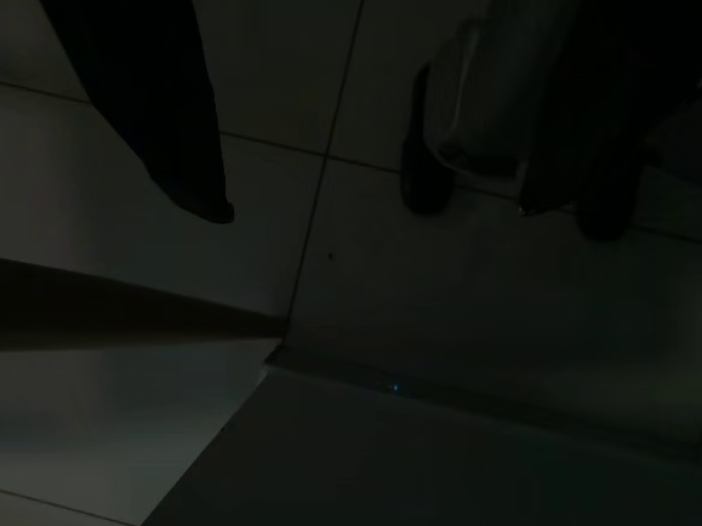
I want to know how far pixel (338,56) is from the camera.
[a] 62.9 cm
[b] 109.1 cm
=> a
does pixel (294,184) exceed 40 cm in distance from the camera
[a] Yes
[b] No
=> a
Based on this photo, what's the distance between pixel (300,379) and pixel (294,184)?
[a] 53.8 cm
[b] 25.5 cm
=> b
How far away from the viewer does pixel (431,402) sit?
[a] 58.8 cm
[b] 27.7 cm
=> a
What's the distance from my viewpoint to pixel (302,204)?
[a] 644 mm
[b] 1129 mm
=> a
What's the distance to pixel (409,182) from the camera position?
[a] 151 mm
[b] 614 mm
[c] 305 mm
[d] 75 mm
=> b
